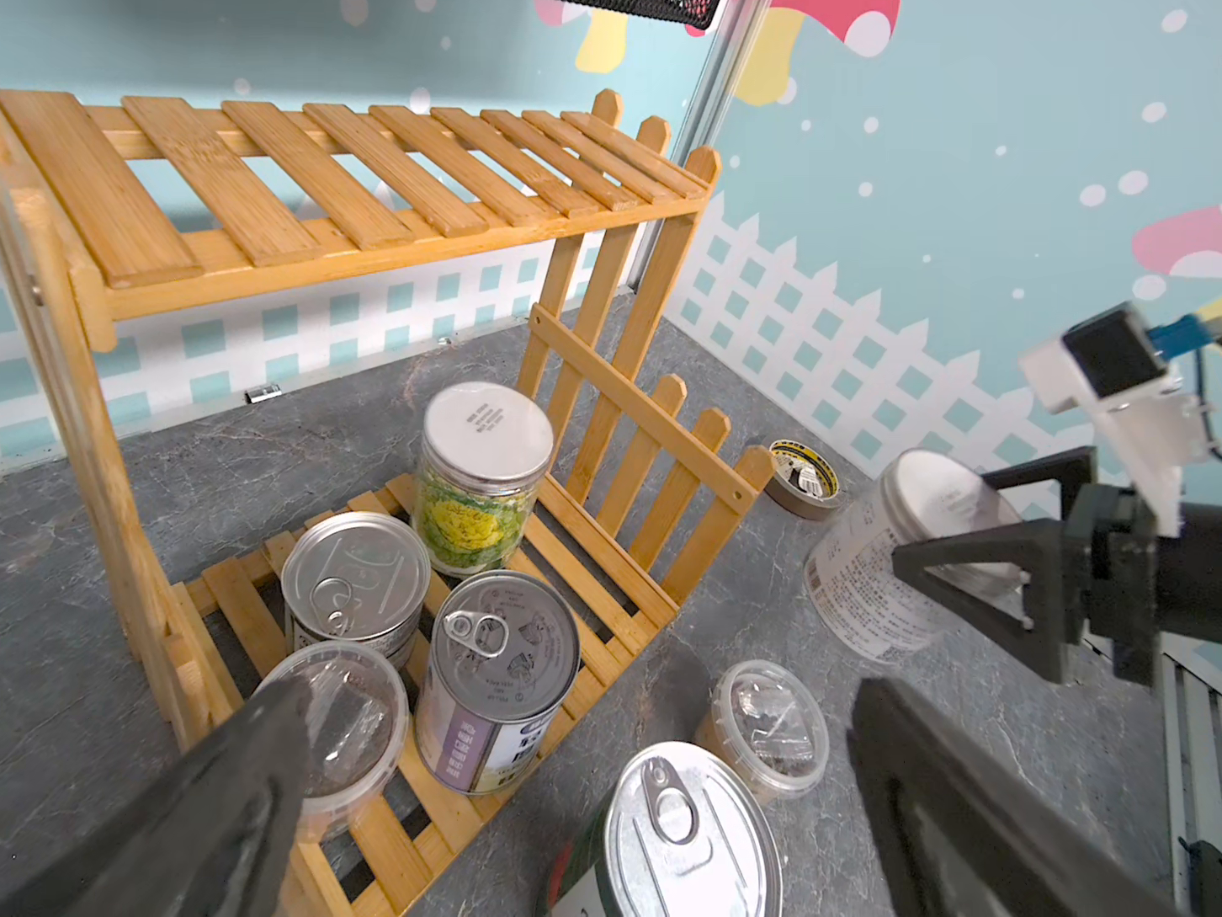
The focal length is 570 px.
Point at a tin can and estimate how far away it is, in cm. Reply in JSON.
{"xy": [502, 662], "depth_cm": 27.4}
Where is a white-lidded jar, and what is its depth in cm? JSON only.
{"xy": [765, 733], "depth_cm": 33.3}
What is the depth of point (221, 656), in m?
0.322
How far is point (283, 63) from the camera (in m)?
0.393
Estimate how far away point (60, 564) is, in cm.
34.2
